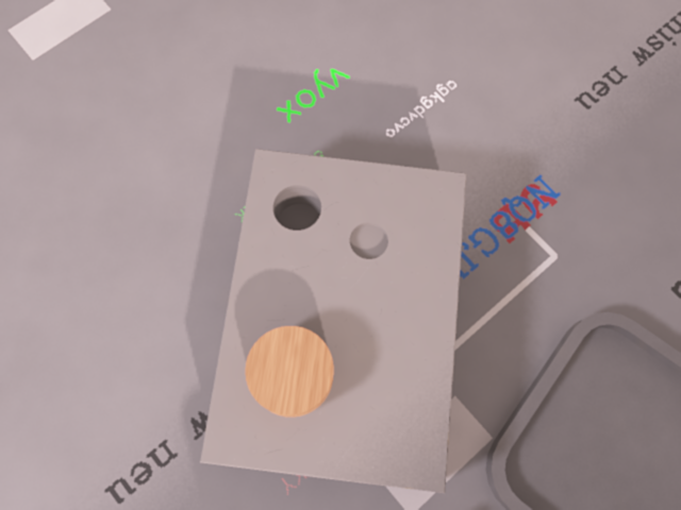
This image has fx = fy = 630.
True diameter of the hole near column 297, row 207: 2.6 centimetres
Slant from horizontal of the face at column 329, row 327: 0 deg
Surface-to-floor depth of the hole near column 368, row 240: 0.4 centimetres
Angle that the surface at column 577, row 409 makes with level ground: 0 deg
